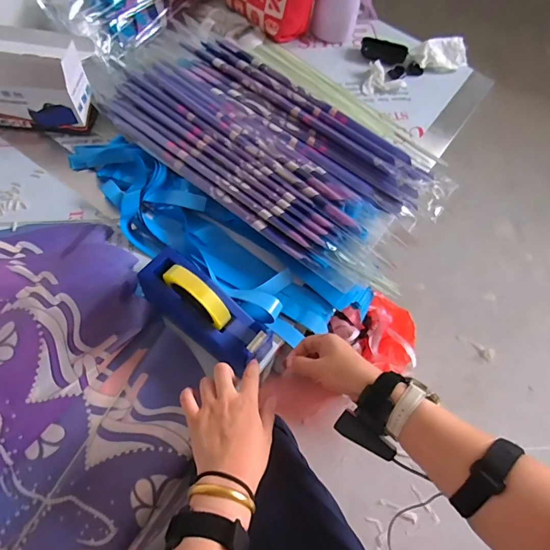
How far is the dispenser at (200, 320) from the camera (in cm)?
55.9
